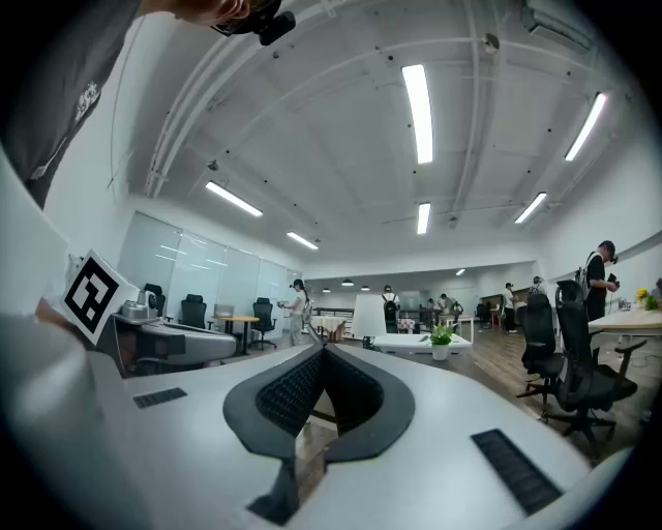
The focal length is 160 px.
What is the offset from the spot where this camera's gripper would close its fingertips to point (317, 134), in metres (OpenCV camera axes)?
(-0.204, -2.187, 2.005)

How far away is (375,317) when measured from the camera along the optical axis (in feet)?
1.99

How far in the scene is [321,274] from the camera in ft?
18.20

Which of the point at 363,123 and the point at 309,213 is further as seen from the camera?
the point at 309,213

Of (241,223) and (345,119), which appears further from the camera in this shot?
(241,223)

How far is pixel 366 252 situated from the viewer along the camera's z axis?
5.01 m

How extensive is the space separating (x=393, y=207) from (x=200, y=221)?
4727 mm

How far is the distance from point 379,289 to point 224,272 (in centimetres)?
478.3

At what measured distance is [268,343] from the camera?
3439 millimetres

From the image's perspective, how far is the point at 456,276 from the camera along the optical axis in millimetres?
4873

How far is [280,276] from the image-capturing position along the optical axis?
15.730 ft

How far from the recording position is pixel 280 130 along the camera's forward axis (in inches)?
80.26

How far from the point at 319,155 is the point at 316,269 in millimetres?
3831

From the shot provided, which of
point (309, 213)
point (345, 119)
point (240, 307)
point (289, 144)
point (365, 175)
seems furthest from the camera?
point (309, 213)

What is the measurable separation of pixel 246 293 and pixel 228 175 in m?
2.81

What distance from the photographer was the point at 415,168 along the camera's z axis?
253.4 centimetres

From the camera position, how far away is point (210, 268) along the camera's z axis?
3027 mm

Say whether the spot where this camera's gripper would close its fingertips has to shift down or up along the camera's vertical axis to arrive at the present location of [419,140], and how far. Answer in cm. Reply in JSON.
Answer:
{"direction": "up", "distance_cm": 146.3}

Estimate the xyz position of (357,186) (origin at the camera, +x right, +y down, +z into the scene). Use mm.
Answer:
(607, -1738, 3240)

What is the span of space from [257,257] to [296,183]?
7.328 feet

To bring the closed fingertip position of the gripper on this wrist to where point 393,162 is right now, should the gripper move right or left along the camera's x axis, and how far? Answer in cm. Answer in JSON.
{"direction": "right", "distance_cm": 119.1}

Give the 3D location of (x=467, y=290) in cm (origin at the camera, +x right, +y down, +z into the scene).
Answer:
(492.5, 90.7, 455.1)

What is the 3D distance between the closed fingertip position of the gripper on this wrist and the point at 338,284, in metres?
5.59

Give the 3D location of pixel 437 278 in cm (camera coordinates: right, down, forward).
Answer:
(397.4, 51.4, 516.0)

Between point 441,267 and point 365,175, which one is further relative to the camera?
point 441,267

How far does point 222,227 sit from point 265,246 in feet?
4.36

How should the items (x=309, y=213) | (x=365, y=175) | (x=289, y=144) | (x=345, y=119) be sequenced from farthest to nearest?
(x=309, y=213) > (x=365, y=175) > (x=289, y=144) > (x=345, y=119)
